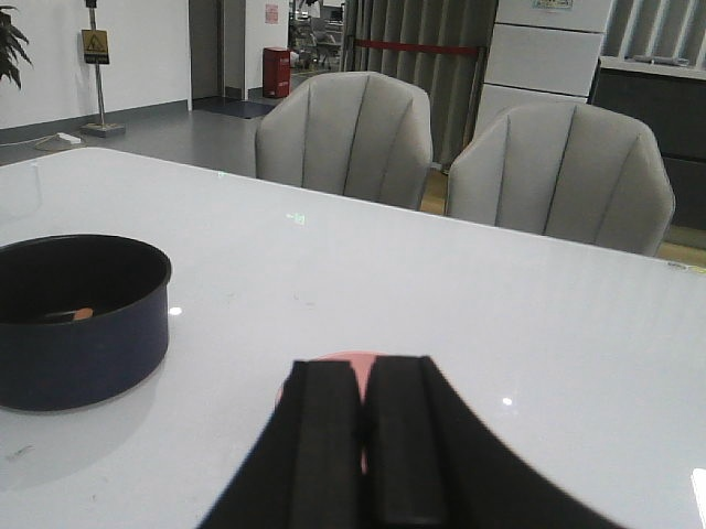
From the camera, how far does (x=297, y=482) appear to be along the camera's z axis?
75 mm

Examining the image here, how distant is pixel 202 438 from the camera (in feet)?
1.40

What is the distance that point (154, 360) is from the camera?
48.6 cm

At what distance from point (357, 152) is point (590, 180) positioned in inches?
22.65

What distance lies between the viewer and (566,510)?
0.221ft

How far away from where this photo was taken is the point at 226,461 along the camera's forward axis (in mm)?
407

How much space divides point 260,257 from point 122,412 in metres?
0.32

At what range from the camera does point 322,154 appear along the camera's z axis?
146.3 centimetres

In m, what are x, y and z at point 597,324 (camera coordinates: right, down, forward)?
(0.295, 0.087, 0.652)

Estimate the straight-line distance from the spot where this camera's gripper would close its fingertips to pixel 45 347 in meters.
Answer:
0.36

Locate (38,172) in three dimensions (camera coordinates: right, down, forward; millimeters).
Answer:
(-551, -140, 968)

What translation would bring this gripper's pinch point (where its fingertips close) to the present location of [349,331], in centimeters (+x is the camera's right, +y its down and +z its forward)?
(-0.4, 5.4, 47.0)

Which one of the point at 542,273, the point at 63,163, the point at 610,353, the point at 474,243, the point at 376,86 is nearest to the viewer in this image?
the point at 610,353

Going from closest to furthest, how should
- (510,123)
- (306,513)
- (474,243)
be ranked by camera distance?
1. (306,513)
2. (474,243)
3. (510,123)

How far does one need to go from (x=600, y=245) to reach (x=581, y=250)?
41.1 centimetres

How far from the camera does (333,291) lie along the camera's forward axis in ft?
2.19

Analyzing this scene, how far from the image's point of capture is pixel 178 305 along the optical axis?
602 mm

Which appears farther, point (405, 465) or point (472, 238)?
point (472, 238)

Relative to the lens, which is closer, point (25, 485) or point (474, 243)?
point (25, 485)

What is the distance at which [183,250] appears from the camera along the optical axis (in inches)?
28.84

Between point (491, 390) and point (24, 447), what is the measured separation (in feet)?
1.28

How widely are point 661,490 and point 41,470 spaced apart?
1.507ft

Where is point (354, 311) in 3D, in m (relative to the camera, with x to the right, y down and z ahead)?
(0.006, 0.069, 0.627)

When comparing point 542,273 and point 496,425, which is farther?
point 542,273

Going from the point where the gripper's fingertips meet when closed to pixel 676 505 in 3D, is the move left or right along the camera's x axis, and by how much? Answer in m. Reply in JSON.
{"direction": "right", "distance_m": 0.242}

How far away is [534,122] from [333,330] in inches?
36.09

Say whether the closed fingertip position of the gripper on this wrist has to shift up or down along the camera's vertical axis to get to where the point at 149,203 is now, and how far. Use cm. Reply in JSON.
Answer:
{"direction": "up", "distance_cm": 11.1}
